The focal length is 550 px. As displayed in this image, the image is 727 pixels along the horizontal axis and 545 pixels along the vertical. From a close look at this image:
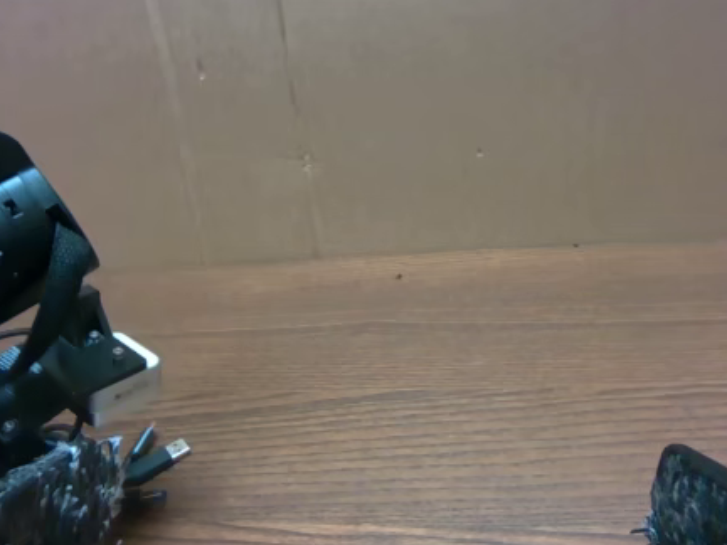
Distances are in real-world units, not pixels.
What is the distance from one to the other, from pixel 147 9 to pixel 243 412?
43.0 centimetres

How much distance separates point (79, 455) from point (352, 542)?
24.1 centimetres

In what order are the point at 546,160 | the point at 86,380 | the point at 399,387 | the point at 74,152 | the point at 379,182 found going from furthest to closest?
1. the point at 74,152
2. the point at 379,182
3. the point at 546,160
4. the point at 399,387
5. the point at 86,380

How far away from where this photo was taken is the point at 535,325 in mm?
464

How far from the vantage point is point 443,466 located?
0.335m

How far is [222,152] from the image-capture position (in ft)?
2.047

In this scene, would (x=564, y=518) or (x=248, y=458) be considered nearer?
(x=564, y=518)

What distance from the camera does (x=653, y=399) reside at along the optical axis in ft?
1.185

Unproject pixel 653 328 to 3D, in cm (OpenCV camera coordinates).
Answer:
(23.8, 4.6, 43.4)

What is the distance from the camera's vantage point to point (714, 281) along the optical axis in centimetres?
48.7

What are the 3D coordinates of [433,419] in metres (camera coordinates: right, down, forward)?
(0.049, 0.102, 0.376)

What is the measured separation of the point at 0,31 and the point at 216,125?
25.1 cm

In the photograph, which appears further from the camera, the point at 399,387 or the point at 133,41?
the point at 133,41

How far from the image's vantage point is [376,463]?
346mm

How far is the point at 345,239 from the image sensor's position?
64.5 cm

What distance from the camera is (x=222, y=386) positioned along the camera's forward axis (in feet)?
1.468

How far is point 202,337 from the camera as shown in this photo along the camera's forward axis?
1.723ft

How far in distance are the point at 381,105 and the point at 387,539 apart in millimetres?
424

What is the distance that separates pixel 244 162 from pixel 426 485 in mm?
427

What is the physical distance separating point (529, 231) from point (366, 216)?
185mm

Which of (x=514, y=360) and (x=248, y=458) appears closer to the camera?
(x=248, y=458)

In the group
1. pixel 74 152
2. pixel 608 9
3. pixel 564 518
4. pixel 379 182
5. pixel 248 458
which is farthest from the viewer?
pixel 74 152

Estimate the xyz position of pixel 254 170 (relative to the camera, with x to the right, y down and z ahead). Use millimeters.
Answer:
(-122, -116, 628)
